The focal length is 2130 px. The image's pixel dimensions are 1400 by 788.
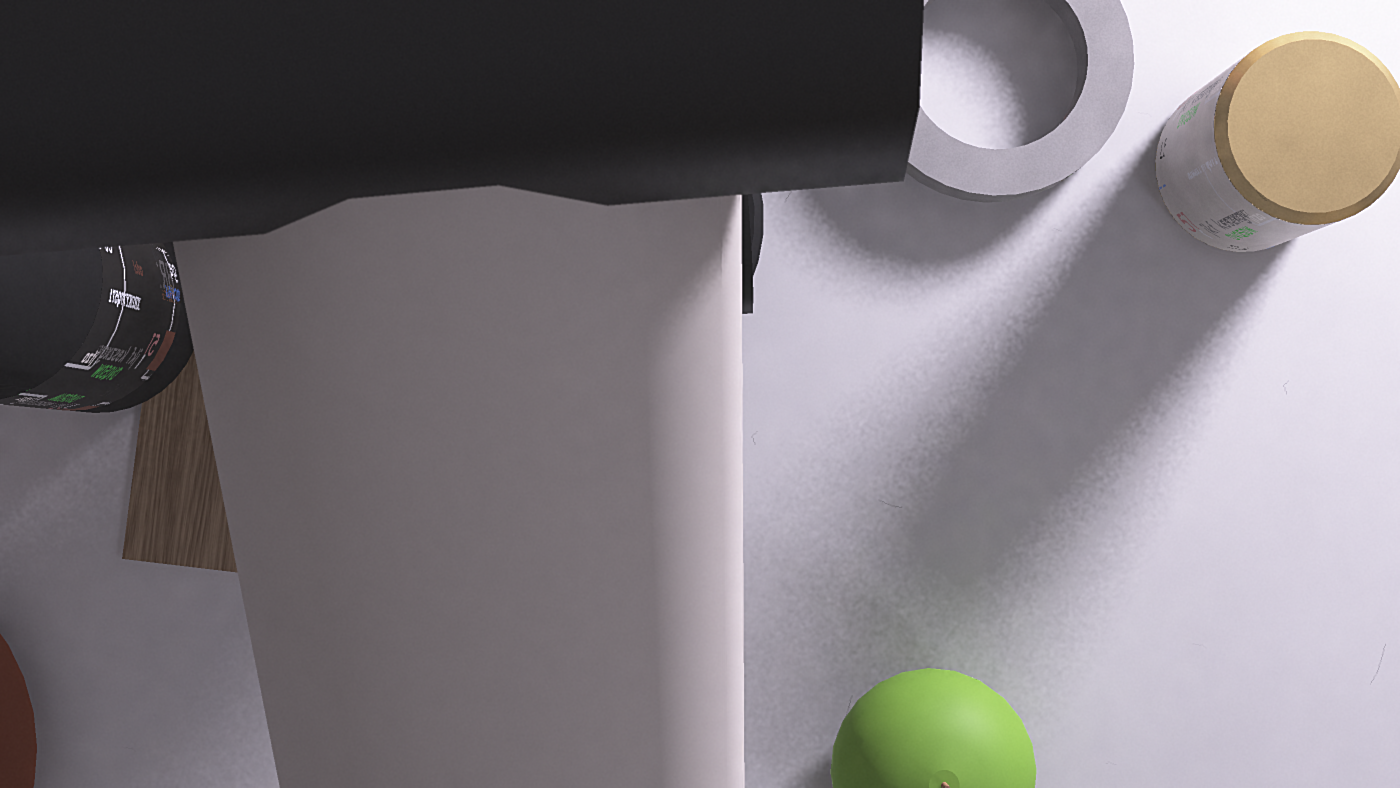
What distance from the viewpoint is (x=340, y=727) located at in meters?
0.305

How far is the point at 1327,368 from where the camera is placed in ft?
2.989

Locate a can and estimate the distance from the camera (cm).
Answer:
(1282, 143), 80.4 cm

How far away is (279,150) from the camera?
23.2 centimetres

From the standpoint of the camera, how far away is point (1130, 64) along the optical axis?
89.1 centimetres

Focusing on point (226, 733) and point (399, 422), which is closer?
point (399, 422)

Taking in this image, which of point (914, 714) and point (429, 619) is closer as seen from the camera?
point (429, 619)

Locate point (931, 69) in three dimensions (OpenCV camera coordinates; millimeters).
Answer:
(99, -139, 915)

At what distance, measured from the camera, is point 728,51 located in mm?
226

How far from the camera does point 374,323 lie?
25.6 cm

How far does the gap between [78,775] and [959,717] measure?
0.373 meters

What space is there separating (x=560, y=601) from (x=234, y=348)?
55 millimetres

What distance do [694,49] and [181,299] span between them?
679 mm

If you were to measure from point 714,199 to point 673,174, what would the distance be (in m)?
0.026

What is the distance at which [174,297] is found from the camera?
85.8 centimetres

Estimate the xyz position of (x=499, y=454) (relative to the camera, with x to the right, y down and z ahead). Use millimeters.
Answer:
(-25, 8, 269)

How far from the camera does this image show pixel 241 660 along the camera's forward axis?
0.904 metres

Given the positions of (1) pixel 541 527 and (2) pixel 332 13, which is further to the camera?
(1) pixel 541 527
